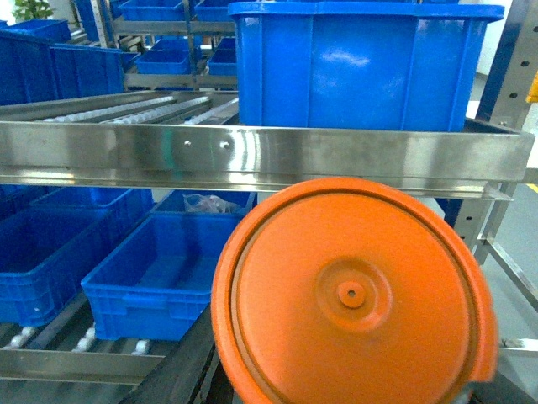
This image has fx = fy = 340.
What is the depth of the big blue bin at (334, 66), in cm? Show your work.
True span ≈ 32.1 cm
Edge pixels: (236, 66), (476, 66)
Apparent span = 476 − 236 = 240 px
Distance from the camera = focal length × true span / apparent span = 340 × 32.1 / 240 = 45.5 cm
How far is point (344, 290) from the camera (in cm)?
6.5
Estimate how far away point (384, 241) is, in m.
0.066
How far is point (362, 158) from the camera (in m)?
0.481
